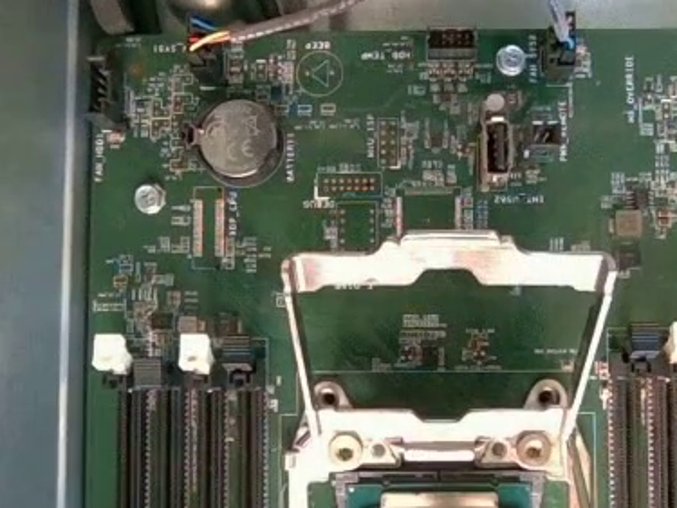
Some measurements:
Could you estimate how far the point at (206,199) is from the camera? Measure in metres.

0.19 m.

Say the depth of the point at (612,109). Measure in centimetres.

It's about 18 cm away.

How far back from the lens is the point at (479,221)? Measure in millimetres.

I'd estimate 183 mm.

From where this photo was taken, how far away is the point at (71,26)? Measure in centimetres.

19 cm, roughly.

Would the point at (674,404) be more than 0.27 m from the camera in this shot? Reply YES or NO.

NO

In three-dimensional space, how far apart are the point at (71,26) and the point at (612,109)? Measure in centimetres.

~14 cm

